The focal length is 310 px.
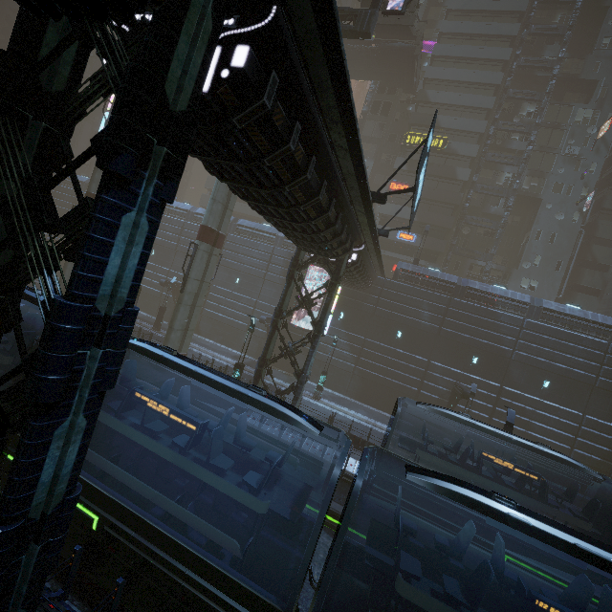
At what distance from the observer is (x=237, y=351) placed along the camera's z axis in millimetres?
33031

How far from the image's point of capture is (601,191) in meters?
38.1

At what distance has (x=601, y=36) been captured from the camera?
36.4 metres

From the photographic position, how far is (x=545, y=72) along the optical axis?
124 ft

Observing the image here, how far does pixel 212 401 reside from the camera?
18.6 meters

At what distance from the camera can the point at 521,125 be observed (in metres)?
36.5

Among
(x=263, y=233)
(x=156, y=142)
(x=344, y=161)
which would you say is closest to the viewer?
(x=156, y=142)

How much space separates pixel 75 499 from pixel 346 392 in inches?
1053

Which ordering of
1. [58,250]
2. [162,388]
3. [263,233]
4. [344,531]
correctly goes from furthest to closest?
[263,233] > [162,388] > [344,531] > [58,250]

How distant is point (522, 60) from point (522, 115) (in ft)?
19.5

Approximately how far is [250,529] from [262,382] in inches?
395

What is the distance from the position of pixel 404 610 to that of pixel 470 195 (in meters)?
40.9

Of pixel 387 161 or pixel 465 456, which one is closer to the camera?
pixel 465 456

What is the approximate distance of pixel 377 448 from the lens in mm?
18250

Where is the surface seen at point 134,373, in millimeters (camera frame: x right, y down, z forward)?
(-5351, 2102, 9539)

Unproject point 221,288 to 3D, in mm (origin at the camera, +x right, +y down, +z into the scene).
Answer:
(-9412, -1967, 34031)

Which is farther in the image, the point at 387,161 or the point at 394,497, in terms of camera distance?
the point at 387,161

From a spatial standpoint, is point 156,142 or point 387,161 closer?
point 156,142

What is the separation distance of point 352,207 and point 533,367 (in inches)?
911

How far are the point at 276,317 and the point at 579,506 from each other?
81.1ft

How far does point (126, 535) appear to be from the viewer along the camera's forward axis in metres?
6.72

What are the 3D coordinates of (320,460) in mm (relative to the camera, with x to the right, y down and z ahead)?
(733, 7641, 15141)

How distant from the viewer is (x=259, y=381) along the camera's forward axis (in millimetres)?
18000
